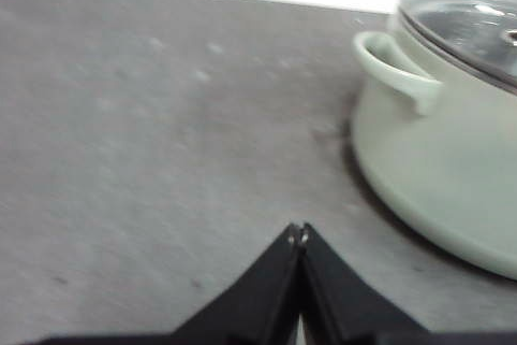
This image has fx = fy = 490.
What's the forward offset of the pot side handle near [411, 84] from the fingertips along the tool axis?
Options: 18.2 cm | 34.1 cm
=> 18.2 cm
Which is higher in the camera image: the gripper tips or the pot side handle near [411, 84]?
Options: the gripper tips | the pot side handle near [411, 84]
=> the pot side handle near [411, 84]
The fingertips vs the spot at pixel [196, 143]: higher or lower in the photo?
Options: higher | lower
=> lower
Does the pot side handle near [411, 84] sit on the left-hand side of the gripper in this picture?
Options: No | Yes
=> No
